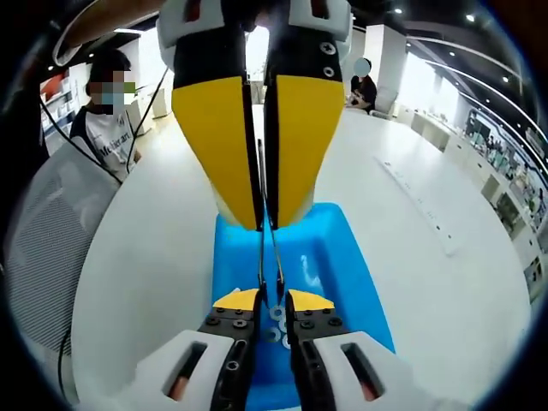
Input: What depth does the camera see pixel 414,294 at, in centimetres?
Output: 15 cm.
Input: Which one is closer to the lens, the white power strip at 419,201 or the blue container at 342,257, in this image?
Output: The blue container.
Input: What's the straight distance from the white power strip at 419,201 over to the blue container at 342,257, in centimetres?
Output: 26 cm.
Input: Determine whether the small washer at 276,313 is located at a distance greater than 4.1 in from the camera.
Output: Yes.
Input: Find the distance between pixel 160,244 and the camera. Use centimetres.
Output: 19 cm.
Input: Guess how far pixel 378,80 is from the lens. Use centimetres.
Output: 260 cm.
